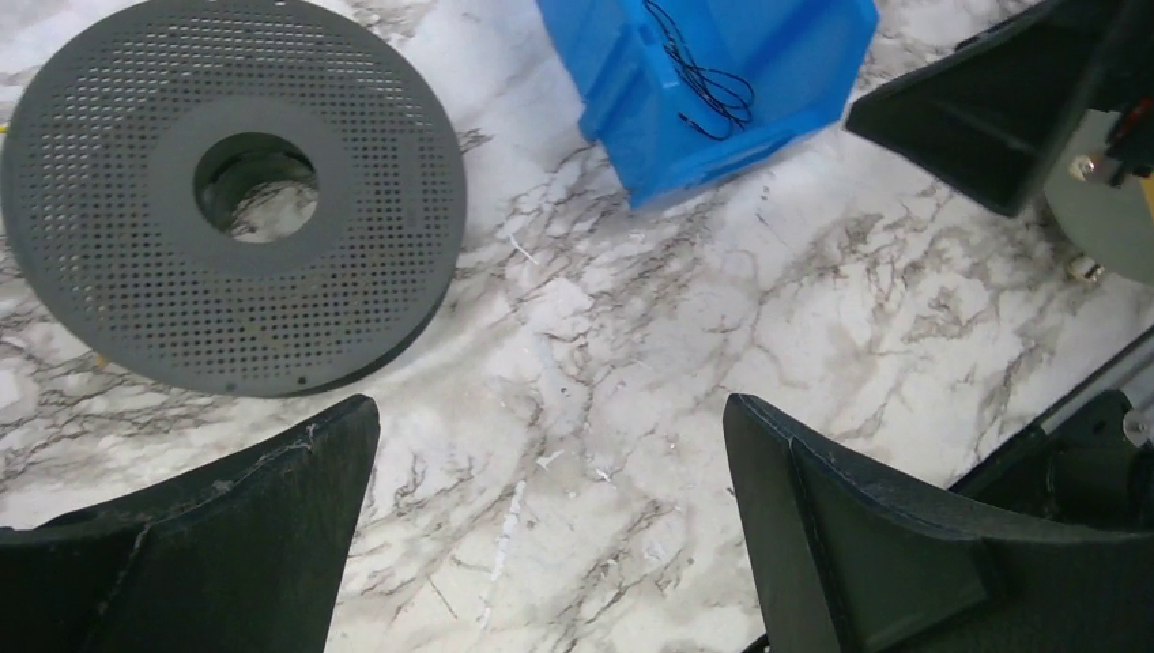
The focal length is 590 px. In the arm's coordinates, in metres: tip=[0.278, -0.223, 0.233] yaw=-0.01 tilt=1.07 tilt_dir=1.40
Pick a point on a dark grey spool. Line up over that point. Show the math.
Dark grey spool: at (150, 245)
Where the gripper would land: (468, 424)
Gap right in the image ≈ -0.151 m
Gap up in the image ≈ 0.077 m
Image right, in the arm's axes = (cos(yaw), sin(yaw)) = (cos(-0.01), sin(-0.01)) = (1.000, -0.010)
Image up, in the arm's axes = (-sin(yaw), cos(yaw)) = (0.010, 1.000)
Move = gap right × image right + gap up × image up = -0.151 × (1.000, -0.010) + 0.077 × (0.010, 1.000) = (-0.150, 0.079) m
Goal = tip + move = (0.278, -0.223) + (-0.150, 0.079) = (0.128, -0.144) m
Length of the move = √((-0.150)² + 0.079²) = 0.170 m
Lined up to begin with (within 0.02 m)? 0.170 ≥ 0.02, so no
